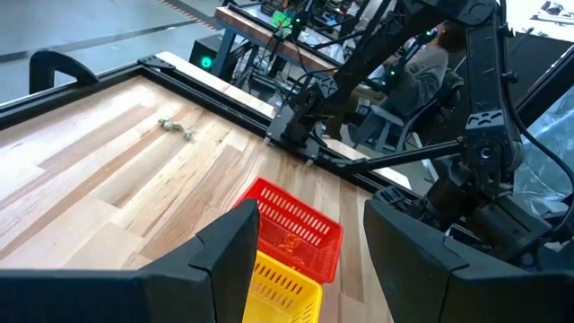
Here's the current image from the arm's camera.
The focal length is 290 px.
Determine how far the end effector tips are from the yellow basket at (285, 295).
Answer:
Approx. 274 mm
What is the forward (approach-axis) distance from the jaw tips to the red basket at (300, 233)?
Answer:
Approx. 295 mm
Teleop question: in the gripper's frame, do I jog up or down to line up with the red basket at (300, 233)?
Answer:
Down
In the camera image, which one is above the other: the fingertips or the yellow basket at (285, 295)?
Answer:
The fingertips
